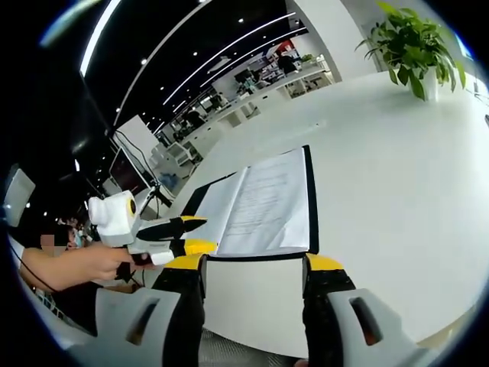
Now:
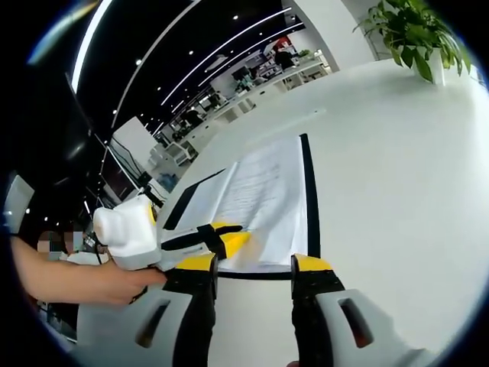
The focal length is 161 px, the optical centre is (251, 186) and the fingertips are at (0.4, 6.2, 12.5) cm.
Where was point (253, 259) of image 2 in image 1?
[262, 249]
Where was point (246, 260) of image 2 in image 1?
[256, 249]
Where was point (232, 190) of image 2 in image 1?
[245, 192]
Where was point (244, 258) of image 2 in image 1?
[255, 248]
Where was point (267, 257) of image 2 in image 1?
[276, 246]
